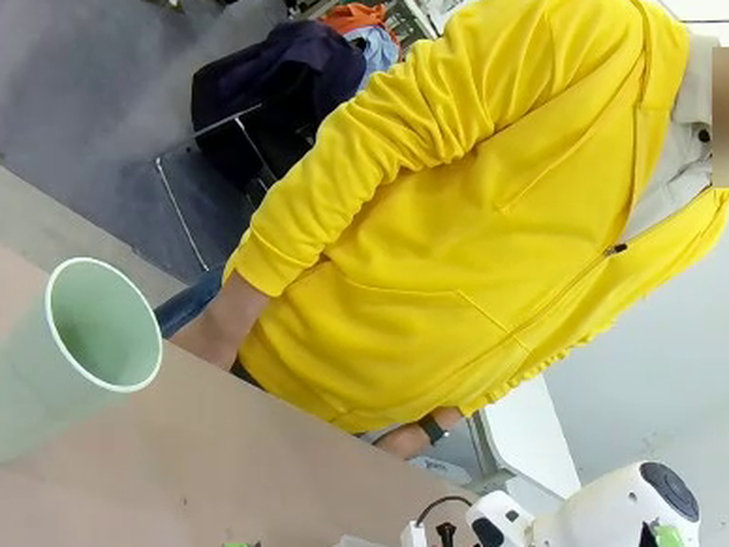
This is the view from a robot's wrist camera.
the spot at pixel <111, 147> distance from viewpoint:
235.2cm.
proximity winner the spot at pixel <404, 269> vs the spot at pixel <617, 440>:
The spot at pixel <404, 269>.
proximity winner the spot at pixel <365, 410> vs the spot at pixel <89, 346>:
The spot at pixel <89, 346>.
